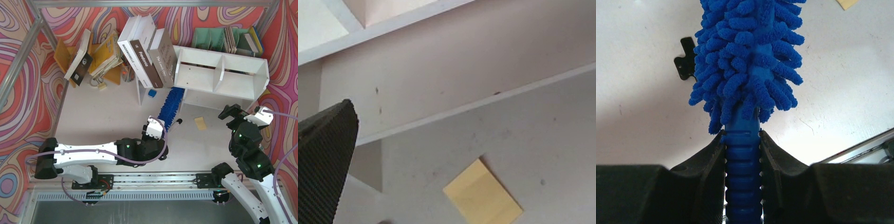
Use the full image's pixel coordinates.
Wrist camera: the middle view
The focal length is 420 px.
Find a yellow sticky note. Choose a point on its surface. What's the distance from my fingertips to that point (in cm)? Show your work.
Where the fingertips would meet: at (486, 114), depth ≈ 14.9 cm
Yellow sticky note: at (483, 200), depth ≈ 44.1 cm
Ahead = object depth − fingertip depth = 44.1 − 14.9 = 29.2 cm
Right of the fingertips ≈ -0.7 cm
Down from the fingertips ≈ 12.5 cm
Distance = √(ahead² + right² + down²) = √(29.2² + (-0.7)² + 12.5²) = 31.8 cm
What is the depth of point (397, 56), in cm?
42.5
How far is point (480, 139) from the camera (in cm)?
48.7
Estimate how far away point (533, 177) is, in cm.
44.2
